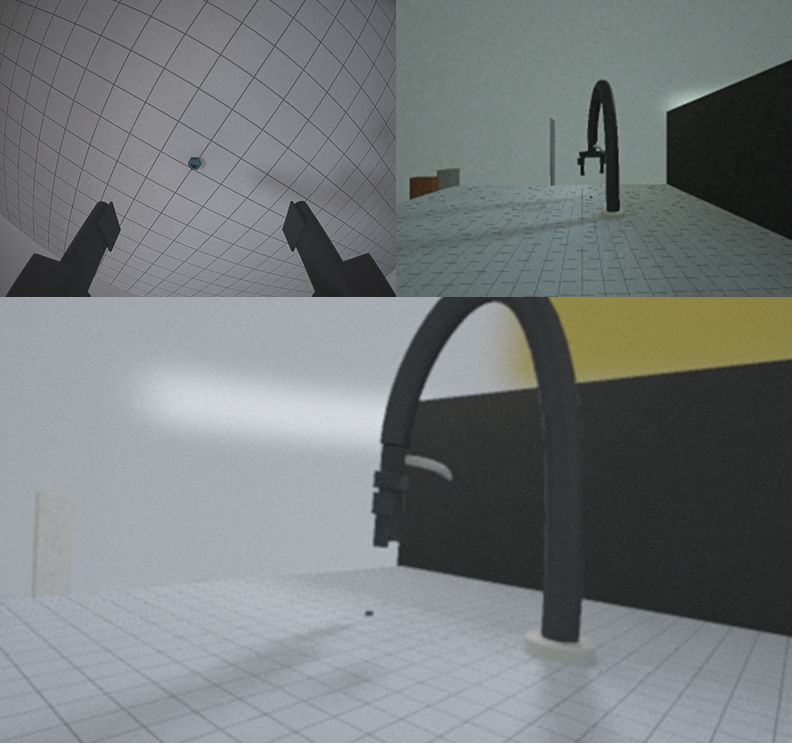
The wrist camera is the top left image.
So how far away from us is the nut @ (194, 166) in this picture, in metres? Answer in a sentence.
Along the camera's viewing axis, the nut @ (194, 166) is 0.225 metres out.
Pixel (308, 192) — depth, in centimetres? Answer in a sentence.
Along the camera's viewing axis, pixel (308, 192) is 24.2 centimetres out.
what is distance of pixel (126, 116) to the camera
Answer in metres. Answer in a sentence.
In camera coordinates, pixel (126, 116) has a depth of 0.208 metres.
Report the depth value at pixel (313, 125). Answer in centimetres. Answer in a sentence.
From where the picture was taken, pixel (313, 125) is about 20.7 centimetres away.
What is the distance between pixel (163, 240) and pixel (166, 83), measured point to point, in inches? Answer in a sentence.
Going straight from pixel (163, 240) to pixel (166, 83) covers 8.6 inches.
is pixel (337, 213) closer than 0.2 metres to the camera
No
